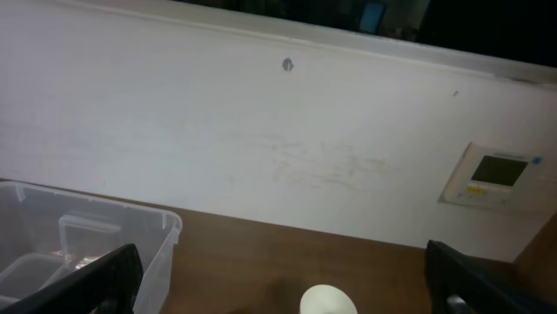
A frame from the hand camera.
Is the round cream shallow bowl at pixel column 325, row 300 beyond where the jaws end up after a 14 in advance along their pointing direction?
No
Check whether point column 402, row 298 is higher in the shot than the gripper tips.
No
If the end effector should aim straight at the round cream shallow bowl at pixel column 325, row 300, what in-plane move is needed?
2.7 in to the right; 10.9 in down
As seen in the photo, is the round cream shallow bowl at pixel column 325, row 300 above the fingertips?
No
